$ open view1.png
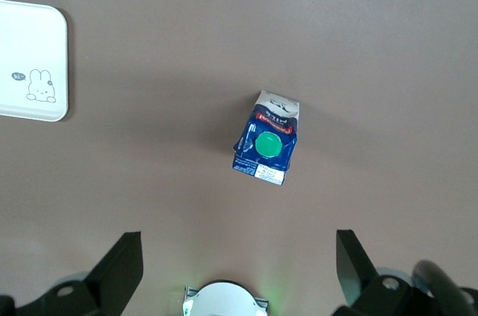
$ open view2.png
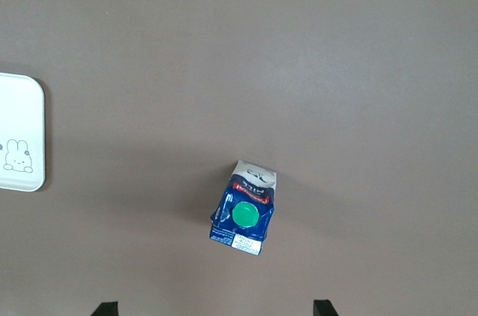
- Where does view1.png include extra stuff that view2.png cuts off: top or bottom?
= bottom
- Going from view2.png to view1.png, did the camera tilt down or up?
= down
